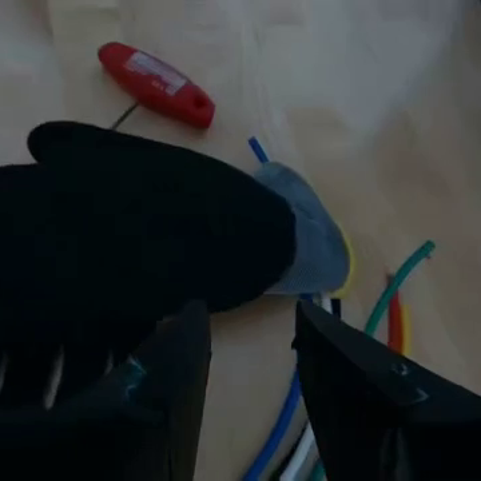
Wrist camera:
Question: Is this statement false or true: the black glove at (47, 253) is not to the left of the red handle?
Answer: False

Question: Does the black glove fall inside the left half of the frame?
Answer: Yes

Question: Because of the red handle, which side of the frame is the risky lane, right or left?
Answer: Left

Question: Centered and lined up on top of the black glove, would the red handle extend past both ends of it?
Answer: No

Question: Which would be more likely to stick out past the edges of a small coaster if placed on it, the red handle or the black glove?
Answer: The black glove

